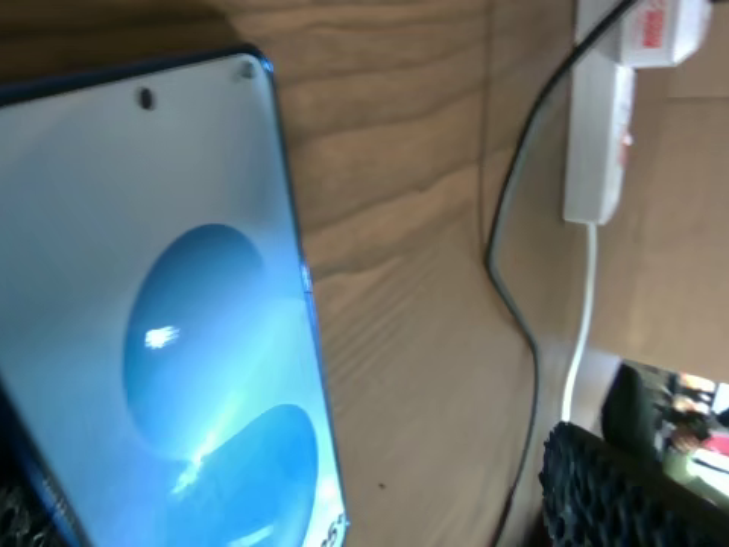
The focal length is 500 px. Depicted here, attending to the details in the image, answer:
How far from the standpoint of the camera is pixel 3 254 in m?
0.065

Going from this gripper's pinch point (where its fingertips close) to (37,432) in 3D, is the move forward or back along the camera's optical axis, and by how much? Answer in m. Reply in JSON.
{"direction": "back", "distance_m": 0.024}

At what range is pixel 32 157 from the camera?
67 millimetres

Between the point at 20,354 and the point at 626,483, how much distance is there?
0.090 metres

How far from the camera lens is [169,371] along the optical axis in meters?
0.090

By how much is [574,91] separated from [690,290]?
572 millimetres

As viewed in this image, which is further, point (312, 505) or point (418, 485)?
point (418, 485)

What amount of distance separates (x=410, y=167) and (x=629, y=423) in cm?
200.1

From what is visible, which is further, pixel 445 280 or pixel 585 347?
pixel 585 347

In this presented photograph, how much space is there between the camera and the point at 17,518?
6.8 cm

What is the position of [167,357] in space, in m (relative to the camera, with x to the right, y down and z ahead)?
(-0.037, 0.016, 0.090)

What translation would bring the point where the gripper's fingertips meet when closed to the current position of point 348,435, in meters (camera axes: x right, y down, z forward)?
(0.003, 0.023, 0.078)

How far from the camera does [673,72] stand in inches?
25.56

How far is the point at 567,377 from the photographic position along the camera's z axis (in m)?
0.446

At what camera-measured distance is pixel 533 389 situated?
14.75 inches

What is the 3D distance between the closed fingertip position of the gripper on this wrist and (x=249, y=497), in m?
0.035

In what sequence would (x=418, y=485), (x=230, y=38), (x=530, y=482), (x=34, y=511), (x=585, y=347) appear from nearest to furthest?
(x=34, y=511) < (x=230, y=38) < (x=418, y=485) < (x=530, y=482) < (x=585, y=347)

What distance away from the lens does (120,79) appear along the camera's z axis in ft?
0.247

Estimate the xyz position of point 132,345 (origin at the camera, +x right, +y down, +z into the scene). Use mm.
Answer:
(-41, 13, 83)

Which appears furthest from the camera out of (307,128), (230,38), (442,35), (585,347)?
(585,347)

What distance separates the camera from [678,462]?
1.875 meters

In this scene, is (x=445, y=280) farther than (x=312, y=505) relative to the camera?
Yes

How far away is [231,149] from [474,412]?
0.226 m

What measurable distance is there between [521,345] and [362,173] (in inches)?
8.55

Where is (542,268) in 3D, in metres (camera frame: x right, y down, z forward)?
(0.115, -0.003, 0.330)

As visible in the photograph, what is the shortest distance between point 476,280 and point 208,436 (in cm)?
17.0

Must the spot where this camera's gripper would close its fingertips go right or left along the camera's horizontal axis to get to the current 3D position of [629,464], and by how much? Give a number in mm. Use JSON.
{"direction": "right", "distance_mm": 49}
